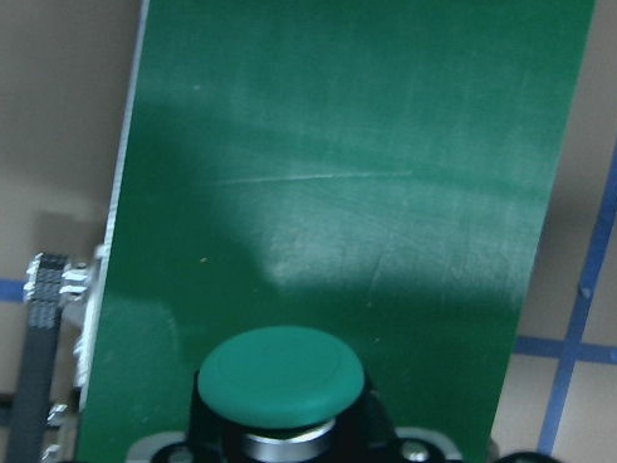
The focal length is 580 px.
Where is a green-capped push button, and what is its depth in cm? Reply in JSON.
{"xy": [278, 376], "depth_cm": 13.1}
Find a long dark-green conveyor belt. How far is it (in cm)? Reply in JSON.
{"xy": [357, 74], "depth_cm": 19.1}
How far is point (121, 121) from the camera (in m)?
0.25
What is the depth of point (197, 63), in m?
0.18
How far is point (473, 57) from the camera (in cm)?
19.5
